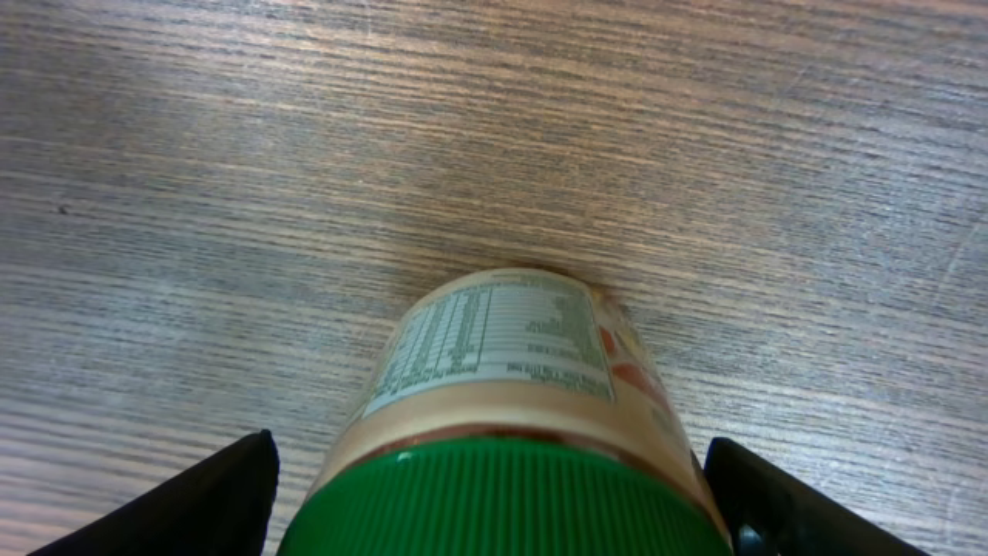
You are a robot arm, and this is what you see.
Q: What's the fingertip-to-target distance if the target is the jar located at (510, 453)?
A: approx 3.8 cm
